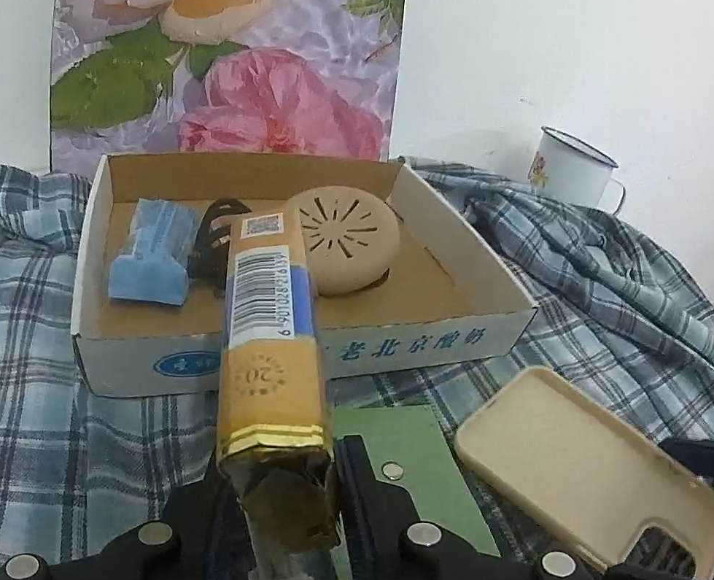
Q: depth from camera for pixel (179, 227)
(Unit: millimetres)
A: Approx. 237 mm
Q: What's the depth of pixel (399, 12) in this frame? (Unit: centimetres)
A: Approx. 35.0 cm
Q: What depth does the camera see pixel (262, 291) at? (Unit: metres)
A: Approx. 0.102 m
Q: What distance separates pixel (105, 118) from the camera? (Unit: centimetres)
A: Approx. 29.5 cm
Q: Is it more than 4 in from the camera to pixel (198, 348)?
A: Yes
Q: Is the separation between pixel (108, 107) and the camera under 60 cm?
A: Yes
